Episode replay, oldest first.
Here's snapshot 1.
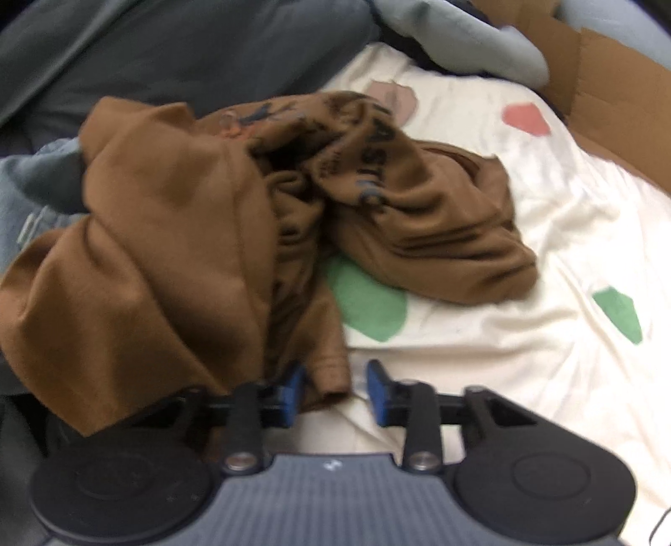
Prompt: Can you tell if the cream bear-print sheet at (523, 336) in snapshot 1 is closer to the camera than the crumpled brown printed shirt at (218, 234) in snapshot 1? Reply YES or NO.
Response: NO

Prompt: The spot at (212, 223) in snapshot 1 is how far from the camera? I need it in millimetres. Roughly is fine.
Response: 121 millimetres from the camera.

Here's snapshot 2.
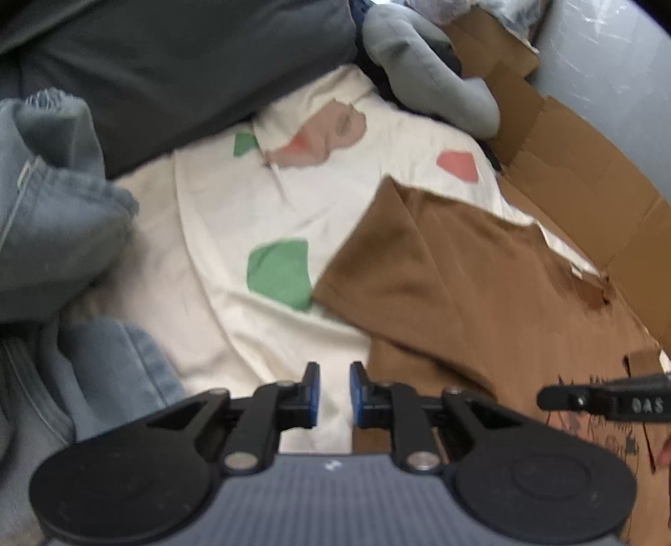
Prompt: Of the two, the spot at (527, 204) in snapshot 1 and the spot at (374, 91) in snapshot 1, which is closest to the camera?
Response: The spot at (527, 204) in snapshot 1 is in front.

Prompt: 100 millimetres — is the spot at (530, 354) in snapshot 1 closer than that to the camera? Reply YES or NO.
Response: NO

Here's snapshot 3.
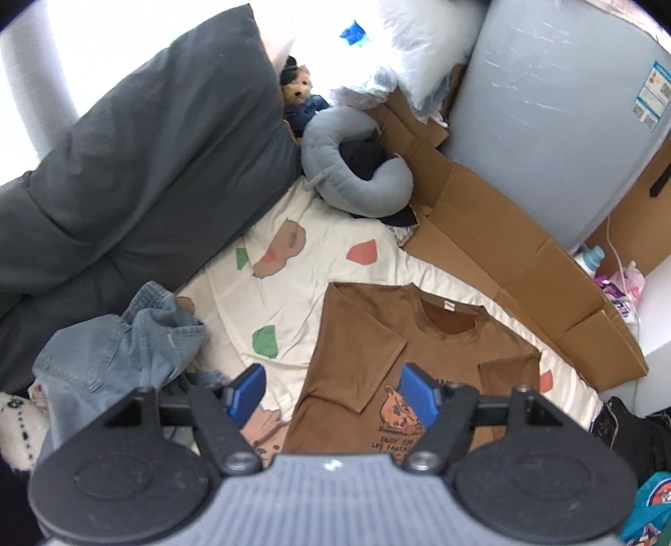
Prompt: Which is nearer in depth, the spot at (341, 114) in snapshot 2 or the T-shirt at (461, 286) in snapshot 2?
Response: The T-shirt at (461, 286) in snapshot 2 sits closer.

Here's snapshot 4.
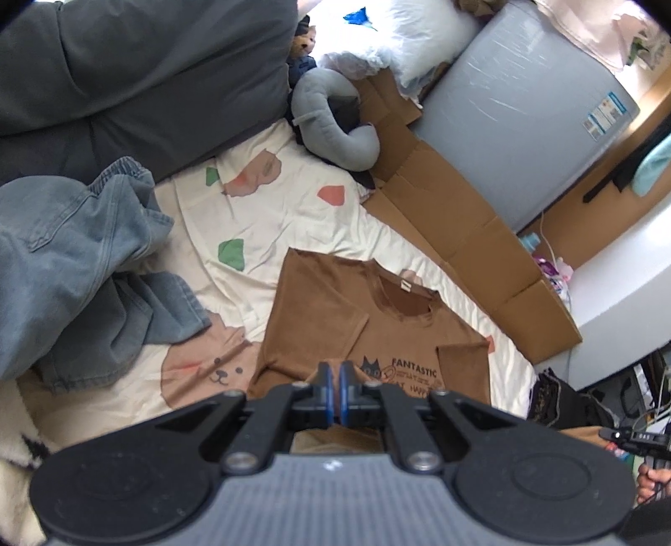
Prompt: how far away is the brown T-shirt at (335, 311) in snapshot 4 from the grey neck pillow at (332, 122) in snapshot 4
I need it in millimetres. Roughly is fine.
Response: Best guess: 429 millimetres.

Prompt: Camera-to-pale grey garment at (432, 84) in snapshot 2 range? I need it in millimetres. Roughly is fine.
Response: 331 millimetres from the camera.

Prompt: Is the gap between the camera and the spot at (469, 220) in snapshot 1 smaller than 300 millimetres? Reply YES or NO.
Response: YES

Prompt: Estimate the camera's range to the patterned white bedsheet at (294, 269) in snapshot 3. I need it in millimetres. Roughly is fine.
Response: 672 millimetres from the camera.

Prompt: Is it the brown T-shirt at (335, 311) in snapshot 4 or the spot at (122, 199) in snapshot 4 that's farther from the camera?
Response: the brown T-shirt at (335, 311) in snapshot 4

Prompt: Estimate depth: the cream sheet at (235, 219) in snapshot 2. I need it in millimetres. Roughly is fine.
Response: It's about 251 millimetres away.

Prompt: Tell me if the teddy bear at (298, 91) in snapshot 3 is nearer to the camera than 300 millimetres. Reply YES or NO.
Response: NO

